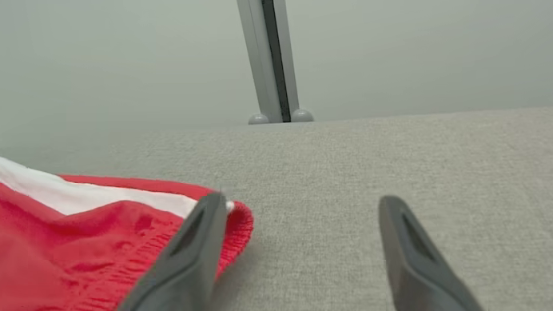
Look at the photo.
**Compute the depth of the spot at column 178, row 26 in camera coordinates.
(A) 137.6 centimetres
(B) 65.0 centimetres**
(B) 65.0 centimetres

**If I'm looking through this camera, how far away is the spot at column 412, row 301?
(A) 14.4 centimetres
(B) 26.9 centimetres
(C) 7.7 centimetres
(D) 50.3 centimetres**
(C) 7.7 centimetres

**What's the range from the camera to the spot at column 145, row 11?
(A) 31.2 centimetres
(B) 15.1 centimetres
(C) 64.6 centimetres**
(C) 64.6 centimetres

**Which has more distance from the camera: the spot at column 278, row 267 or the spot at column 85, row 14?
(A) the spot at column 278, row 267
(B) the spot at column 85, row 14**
(B) the spot at column 85, row 14

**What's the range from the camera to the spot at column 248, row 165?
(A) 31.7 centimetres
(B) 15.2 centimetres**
(A) 31.7 centimetres

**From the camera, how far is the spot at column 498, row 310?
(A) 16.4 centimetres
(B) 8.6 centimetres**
(A) 16.4 centimetres

